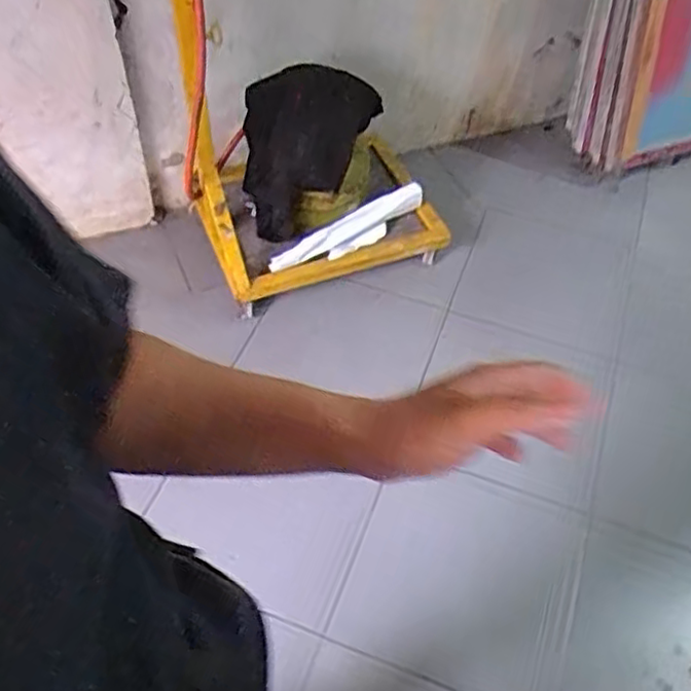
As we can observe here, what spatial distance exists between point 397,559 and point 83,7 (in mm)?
1230

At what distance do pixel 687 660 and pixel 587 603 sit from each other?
0.193 m

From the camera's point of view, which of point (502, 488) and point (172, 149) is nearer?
point (502, 488)

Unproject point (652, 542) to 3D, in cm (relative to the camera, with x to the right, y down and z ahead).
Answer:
(61.9, 39.7, 141.2)

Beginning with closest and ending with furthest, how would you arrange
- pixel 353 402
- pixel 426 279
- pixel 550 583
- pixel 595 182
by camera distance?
pixel 353 402, pixel 550 583, pixel 426 279, pixel 595 182

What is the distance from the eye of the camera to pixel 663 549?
1.394m

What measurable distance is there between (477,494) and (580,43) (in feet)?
4.295

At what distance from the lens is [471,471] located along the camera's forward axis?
4.677 ft

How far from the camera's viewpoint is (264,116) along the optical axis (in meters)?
1.596

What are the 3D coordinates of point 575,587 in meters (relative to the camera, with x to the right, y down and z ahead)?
(0.433, 0.457, 1.320)

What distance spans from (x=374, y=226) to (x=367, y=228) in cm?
2.1

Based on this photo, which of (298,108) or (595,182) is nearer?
(298,108)

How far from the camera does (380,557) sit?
1.427m

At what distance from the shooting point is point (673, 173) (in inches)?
76.84

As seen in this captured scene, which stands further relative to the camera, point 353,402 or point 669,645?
point 669,645

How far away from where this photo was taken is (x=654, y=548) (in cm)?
139.8

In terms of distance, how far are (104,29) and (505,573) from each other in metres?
1.332

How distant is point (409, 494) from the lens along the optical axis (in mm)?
1467

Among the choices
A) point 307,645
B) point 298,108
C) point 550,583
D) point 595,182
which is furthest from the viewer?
point 595,182

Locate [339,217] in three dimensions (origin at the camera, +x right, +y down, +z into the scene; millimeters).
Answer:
(-13, -298, 1628)

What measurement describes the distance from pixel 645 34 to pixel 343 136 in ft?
2.912

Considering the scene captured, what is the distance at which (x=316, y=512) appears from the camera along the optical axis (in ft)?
4.847

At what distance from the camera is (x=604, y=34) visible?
188.9 cm
